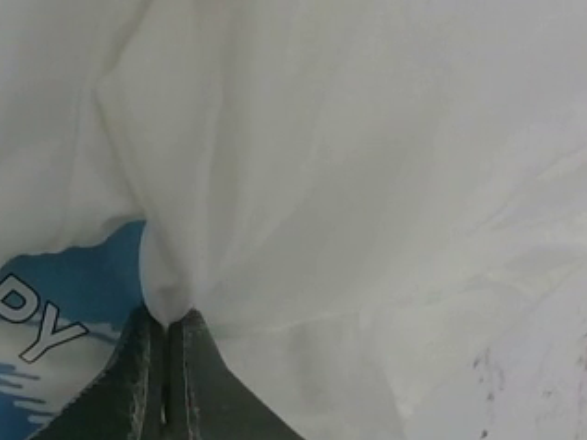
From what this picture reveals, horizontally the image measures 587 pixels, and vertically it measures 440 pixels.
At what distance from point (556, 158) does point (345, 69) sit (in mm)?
72

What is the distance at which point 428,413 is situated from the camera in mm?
212

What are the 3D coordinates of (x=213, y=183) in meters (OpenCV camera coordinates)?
(-0.017, -0.008, 0.156)

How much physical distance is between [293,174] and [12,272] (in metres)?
0.065

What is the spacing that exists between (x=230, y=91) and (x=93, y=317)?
56 millimetres

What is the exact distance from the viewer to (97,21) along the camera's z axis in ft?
0.451

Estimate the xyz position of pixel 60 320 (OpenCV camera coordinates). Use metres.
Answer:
(-0.049, 0.021, 0.147)

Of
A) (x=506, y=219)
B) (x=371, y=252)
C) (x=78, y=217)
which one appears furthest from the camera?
(x=506, y=219)

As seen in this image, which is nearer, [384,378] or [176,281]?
[176,281]

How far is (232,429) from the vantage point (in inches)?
3.30

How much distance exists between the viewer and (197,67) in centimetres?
14.9

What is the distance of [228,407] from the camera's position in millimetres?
92

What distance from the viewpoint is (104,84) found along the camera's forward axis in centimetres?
14.0

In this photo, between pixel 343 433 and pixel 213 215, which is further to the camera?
pixel 343 433

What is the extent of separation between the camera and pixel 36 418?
14.9 cm

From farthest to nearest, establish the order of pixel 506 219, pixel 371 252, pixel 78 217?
pixel 506 219 → pixel 371 252 → pixel 78 217

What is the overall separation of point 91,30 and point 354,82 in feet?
0.199

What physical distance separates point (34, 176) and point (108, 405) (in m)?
0.063

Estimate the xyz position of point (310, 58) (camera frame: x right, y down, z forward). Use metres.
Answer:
(0.003, -0.035, 0.161)

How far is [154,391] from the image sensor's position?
9.9 centimetres

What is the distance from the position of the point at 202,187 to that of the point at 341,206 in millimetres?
36

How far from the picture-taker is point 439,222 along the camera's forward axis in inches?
7.42
